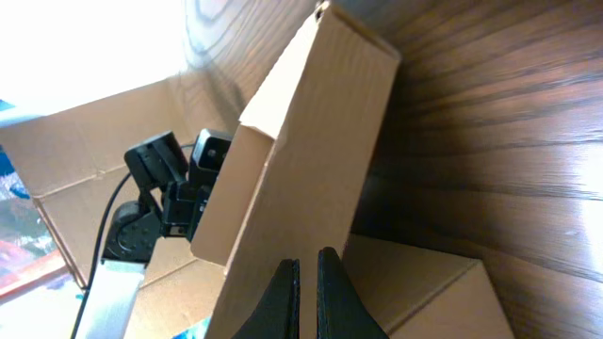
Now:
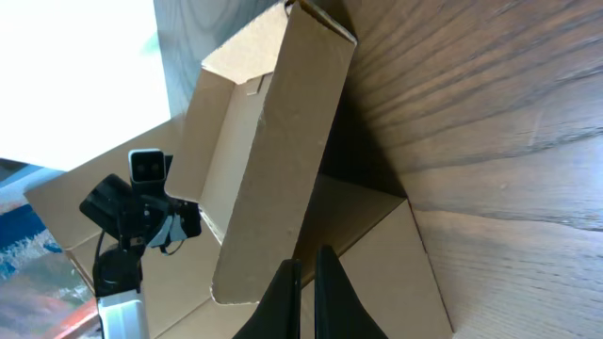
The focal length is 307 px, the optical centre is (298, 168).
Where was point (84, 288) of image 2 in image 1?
[48, 239]
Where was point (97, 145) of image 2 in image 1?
[82, 92]
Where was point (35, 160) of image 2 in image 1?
[8, 96]
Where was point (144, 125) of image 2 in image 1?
[136, 80]
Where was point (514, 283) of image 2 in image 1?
out of view
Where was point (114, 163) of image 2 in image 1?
[98, 114]
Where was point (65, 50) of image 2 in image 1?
out of view
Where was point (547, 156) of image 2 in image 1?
out of view
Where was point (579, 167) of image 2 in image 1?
out of view
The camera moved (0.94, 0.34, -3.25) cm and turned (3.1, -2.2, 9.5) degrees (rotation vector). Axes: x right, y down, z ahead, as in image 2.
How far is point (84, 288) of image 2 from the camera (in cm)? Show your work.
Same point in image 1: (48, 239)
Lens distortion: small
Corrected for the turn = (48, 239) rotated by (-3.1, 2.2, -9.5) degrees = (79, 293)
Disparity in x = 79 - 84 = -5 px, too small to triangulate
Depth ≈ 95.8 cm
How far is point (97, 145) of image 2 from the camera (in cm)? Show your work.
Same point in image 1: (82, 92)
Lens distortion: small
Corrected for the turn = (82, 92) rotated by (-3.1, 2.2, -9.5) degrees = (93, 145)
Disparity in x = 93 - 97 = -4 px, too small to triangulate
Depth ≈ 87.8 cm
